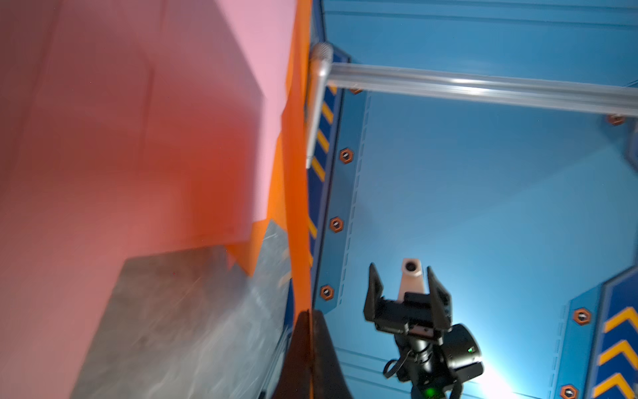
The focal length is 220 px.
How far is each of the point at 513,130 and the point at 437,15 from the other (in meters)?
0.396

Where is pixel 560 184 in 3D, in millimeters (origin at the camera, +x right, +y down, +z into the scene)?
(668, -31, 600)

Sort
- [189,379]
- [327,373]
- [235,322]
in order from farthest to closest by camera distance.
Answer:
[235,322] > [189,379] > [327,373]

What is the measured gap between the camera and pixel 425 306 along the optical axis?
37.9 cm

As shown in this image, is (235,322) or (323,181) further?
(323,181)

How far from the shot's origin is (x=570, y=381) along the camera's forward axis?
0.597m

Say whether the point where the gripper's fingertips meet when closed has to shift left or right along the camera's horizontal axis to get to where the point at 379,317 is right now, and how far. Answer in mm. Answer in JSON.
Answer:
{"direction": "right", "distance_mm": 115}

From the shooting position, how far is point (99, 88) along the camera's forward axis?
0.300ft

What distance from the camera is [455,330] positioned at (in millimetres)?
380

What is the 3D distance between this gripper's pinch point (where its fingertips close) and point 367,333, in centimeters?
67.6

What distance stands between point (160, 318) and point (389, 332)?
0.345m

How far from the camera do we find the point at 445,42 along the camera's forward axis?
49.3 centimetres

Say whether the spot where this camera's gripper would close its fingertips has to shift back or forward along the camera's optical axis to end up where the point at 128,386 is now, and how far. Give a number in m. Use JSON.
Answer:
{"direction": "forward", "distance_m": 0.035}

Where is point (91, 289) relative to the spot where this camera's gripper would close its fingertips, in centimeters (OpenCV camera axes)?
(-10.0, -1.1, 0.6)

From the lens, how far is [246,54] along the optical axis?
0.204m

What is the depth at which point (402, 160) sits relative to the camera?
25.56 inches

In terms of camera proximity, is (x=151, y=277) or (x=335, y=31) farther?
(x=335, y=31)

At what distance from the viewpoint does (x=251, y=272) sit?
307 millimetres

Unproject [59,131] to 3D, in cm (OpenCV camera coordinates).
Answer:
(-9.2, -2.2, 8.1)

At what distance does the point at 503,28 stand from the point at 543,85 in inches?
10.60

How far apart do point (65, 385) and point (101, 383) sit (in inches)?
0.81

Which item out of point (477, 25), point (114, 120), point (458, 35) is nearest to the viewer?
point (114, 120)

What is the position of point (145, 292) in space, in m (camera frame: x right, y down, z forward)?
(-0.098, 0.053, 0.131)

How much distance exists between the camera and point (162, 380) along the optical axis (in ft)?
0.519

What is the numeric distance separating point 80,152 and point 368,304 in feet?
1.288
